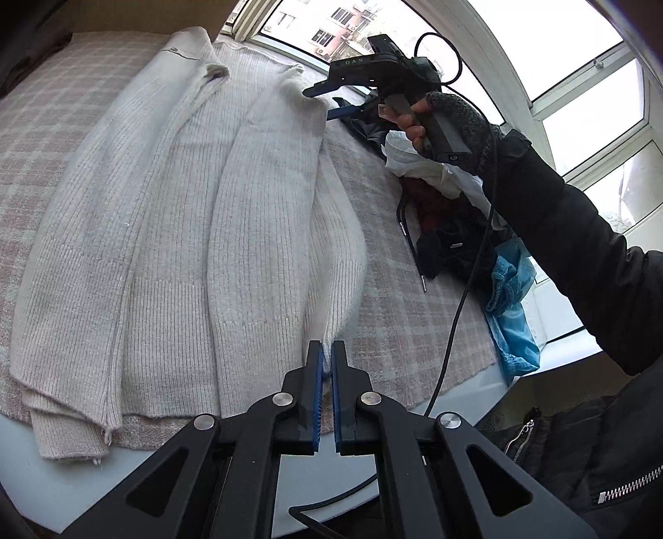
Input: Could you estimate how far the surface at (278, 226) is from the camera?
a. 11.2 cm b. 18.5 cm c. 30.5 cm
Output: b
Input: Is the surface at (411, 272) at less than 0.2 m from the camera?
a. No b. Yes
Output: a
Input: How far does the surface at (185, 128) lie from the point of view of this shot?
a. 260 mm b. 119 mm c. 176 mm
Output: c
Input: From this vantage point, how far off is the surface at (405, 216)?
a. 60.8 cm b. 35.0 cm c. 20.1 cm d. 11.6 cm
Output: b
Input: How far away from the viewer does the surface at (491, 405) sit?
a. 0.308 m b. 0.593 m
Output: a
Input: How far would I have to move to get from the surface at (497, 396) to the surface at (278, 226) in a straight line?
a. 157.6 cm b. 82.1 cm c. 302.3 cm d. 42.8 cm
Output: d
